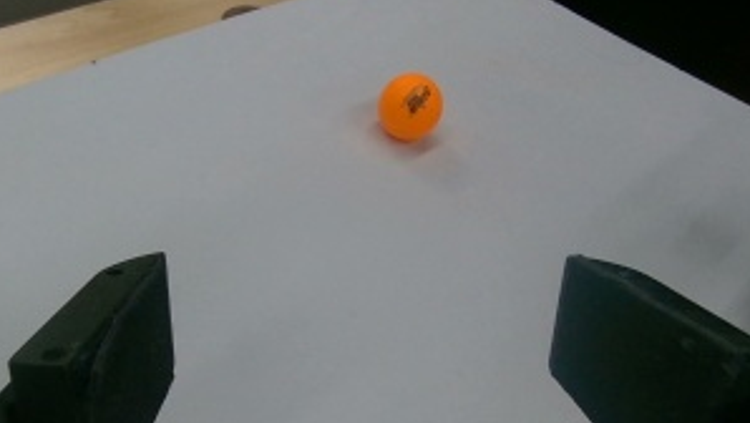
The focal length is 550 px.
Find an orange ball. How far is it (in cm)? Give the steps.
Position in the image: (411, 99)
Endpoints: (410, 74), (410, 139)
Size in pixels = 139 - 74 = 65 px
Physical size ≈ 3.9 cm
Distance = focal length · physical size / size in pixels = 550 · 3.9 / 65 = 33.0 cm
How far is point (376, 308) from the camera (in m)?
0.274
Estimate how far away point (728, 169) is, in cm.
38.1
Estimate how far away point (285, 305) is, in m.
0.268
